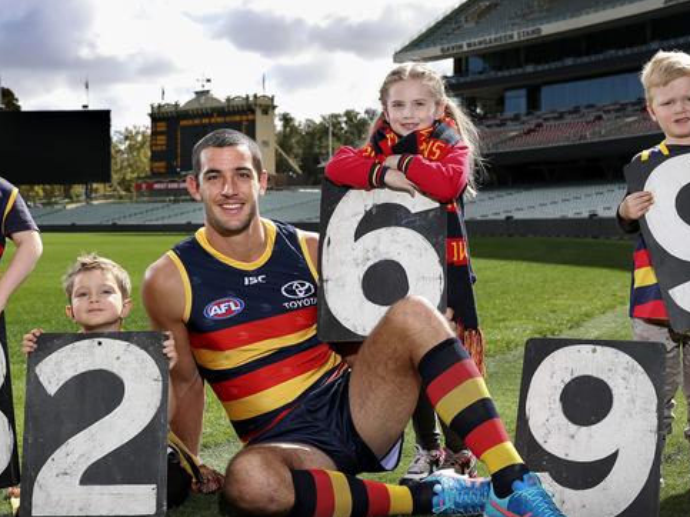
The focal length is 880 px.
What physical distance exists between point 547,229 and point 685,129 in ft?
91.6

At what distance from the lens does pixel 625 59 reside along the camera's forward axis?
41.9 metres

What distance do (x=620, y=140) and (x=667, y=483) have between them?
35933 millimetres

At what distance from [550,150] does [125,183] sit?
43.3 m

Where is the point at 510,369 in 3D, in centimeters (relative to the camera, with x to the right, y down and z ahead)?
(124, 83, 659)

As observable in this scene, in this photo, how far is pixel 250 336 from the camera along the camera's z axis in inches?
128

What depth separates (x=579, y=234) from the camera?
96.5 ft

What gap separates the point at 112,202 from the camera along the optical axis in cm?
5983

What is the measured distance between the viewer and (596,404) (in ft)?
9.94

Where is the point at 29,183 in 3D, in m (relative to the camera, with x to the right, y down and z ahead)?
(-16.33, -3.88, 45.00)

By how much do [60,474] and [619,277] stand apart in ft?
42.8

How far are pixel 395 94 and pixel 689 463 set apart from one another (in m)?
2.07

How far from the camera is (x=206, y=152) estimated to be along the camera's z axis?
322 centimetres

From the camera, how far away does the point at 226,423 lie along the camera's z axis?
4.89 metres

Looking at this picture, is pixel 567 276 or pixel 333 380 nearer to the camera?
pixel 333 380

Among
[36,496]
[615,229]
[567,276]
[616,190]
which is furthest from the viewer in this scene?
[616,190]

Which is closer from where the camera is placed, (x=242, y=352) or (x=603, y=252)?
(x=242, y=352)

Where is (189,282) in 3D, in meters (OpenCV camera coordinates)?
(-0.57, 0.09, 3.22)

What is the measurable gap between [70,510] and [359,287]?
128cm

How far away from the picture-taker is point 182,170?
177 feet

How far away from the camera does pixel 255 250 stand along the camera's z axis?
3.35 metres

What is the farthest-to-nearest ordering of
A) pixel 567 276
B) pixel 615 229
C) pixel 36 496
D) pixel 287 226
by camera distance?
pixel 615 229, pixel 567 276, pixel 287 226, pixel 36 496
